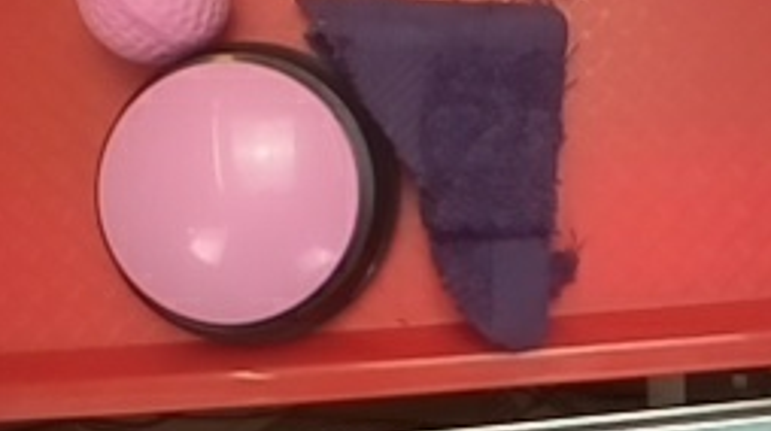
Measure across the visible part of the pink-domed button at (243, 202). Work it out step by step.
Real size ≈ 7.1 cm
Edges: (128, 106), (333, 277)
Size in the image = √((333 - 128)² + (277 - 106)²) = 267 px
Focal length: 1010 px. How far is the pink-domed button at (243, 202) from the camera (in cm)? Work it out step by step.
Distance from the camera = focal length · real size / size in the image = 1010 · 7.1 / 267 = 26.9 cm
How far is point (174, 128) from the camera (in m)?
0.266
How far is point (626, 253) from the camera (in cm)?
30.1
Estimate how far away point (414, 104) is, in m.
0.288
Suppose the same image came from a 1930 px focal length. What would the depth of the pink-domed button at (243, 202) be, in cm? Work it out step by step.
Distance from the camera = focal length · real size / size in the image = 1930 · 7.1 / 267 = 51.3 cm
